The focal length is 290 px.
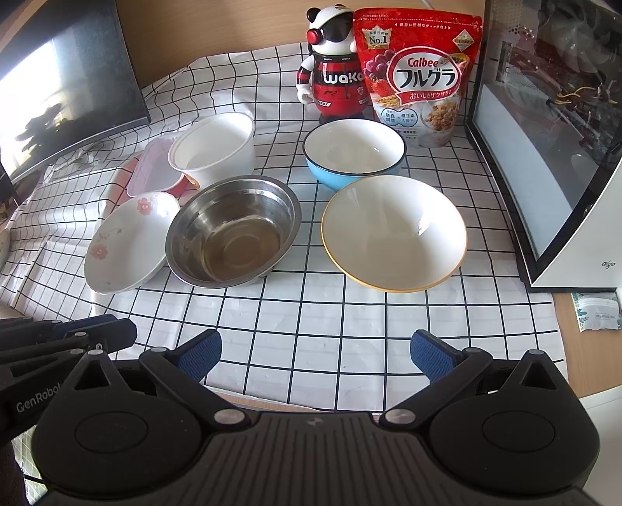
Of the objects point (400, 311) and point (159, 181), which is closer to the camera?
point (400, 311)

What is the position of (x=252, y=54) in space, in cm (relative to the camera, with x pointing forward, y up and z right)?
(44.8, 40.1, -12.3)

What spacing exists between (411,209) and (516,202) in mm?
160

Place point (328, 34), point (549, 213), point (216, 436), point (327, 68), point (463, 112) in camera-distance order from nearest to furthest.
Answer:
point (216, 436)
point (549, 213)
point (328, 34)
point (327, 68)
point (463, 112)

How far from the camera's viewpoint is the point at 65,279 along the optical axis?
1.278 ft

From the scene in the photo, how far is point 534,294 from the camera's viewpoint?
296mm

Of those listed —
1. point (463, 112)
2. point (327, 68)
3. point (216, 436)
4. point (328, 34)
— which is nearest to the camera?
point (216, 436)

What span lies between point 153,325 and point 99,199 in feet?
1.006

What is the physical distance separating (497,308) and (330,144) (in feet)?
1.046

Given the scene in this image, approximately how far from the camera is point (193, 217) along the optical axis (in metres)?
0.365

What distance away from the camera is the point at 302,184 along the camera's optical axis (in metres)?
0.435

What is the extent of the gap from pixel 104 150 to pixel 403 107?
0.722 meters

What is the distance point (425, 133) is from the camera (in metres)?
0.433

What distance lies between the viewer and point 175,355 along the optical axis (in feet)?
0.304

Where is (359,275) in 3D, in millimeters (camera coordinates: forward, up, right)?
(284, -12, 42)

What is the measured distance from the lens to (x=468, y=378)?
0.070 metres

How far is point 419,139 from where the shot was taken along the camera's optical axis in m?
0.446

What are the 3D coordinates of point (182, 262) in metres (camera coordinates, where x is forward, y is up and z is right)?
(0.327, 0.001, -0.161)

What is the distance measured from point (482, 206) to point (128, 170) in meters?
0.636

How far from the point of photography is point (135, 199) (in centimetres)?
41.1

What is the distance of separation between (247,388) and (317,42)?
1.538ft

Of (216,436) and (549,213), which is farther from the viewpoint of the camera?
(549,213)

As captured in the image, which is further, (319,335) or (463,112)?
(463,112)
